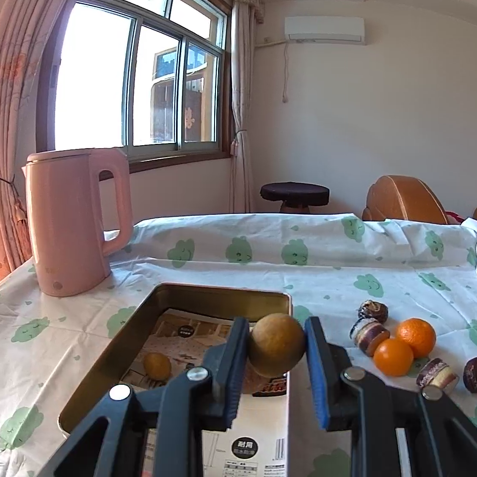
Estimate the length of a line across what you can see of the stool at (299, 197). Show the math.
True size ≈ 56.7 cm
Edges: (261, 197), (328, 198)
Size in the image = √((328 − 261)² + (198 − 197)²) = 67 px
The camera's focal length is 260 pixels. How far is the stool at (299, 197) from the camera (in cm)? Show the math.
Depth = focal length × true size ÷ size in the image = 260 × 56.7 ÷ 67 = 220.0 cm
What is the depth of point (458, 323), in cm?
27.2
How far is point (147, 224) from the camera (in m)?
0.435
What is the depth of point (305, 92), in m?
2.153
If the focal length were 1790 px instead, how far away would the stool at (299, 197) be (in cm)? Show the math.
Depth = focal length × true size ÷ size in the image = 1790 × 56.7 ÷ 67 = 1514.8 cm
